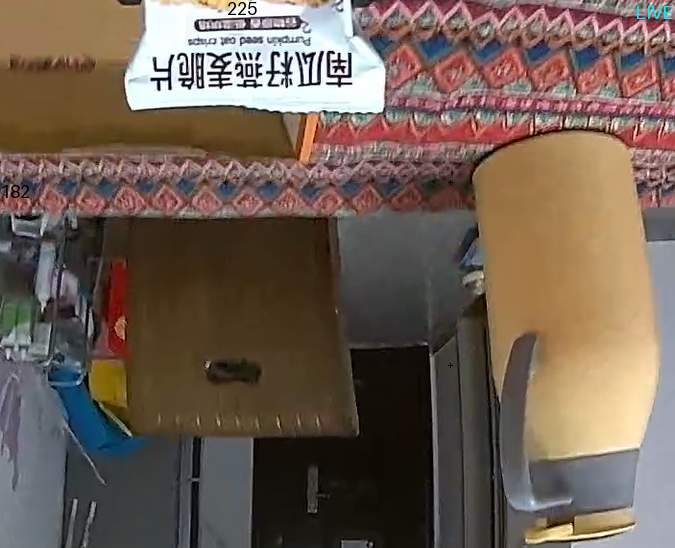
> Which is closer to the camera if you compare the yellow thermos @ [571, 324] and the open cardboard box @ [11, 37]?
the open cardboard box
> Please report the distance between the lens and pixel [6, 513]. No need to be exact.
approx. 217 cm
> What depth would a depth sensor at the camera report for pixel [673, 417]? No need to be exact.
approx. 262 cm
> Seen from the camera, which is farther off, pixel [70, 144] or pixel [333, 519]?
pixel [333, 519]
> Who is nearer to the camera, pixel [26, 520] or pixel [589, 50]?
pixel [589, 50]
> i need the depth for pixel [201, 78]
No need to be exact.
approx. 14 cm
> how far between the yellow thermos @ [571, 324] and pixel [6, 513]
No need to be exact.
approx. 224 cm
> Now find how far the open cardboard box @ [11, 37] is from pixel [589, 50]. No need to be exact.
approx. 37 cm
